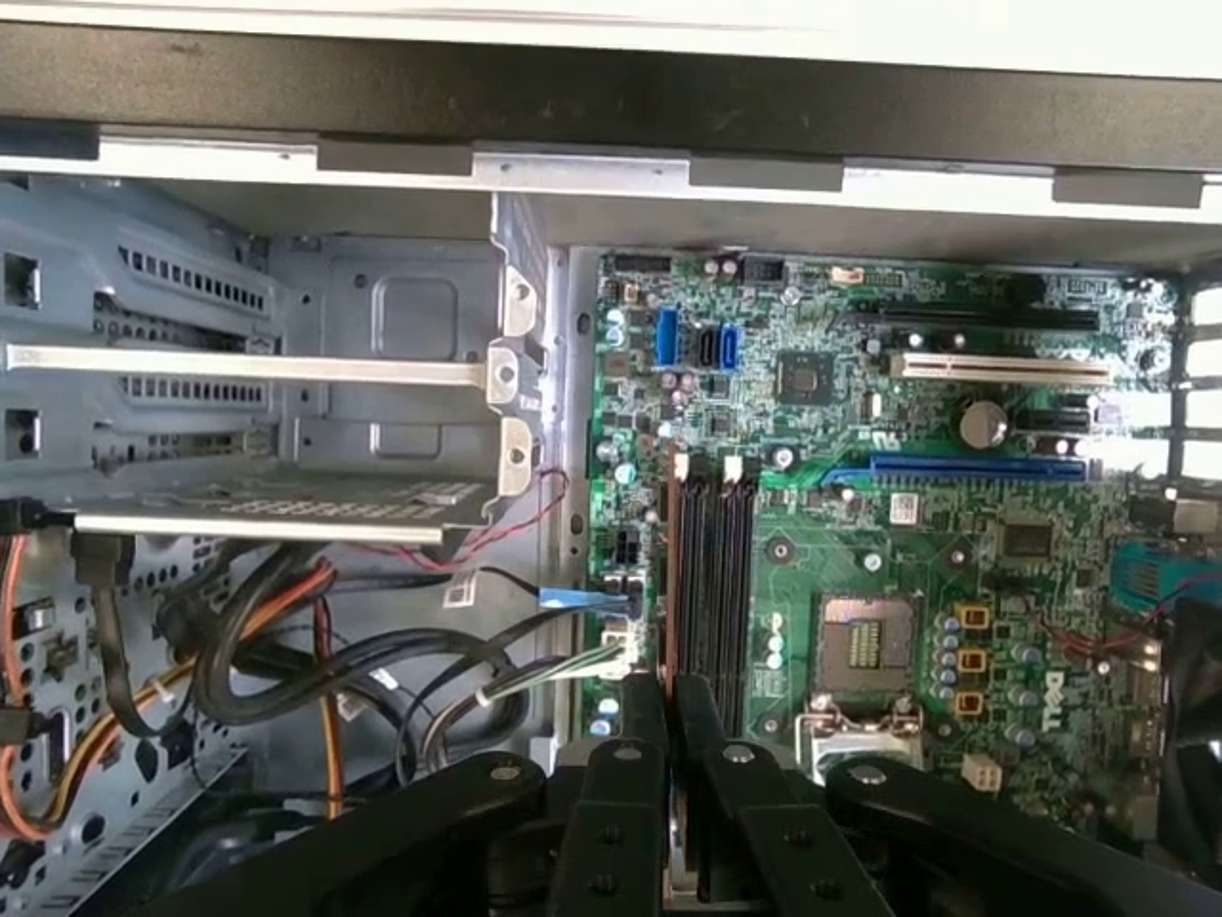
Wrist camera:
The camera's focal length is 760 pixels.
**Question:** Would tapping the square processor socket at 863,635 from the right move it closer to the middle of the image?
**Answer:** yes

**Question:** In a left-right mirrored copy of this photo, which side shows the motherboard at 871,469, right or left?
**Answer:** left

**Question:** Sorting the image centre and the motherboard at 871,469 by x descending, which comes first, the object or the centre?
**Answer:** the object

